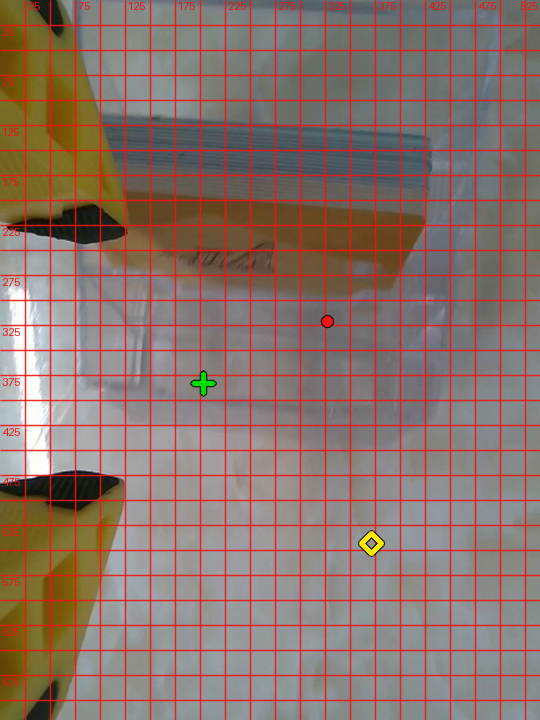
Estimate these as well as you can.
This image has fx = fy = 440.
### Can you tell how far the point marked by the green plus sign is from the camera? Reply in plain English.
Close to 17.3 centimetres.

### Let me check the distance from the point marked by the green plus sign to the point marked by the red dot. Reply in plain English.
5.4 centimetres

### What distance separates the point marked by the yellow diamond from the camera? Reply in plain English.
The depth is 17.1 centimetres.

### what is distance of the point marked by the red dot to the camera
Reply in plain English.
Maybe 16.9 centimetres.

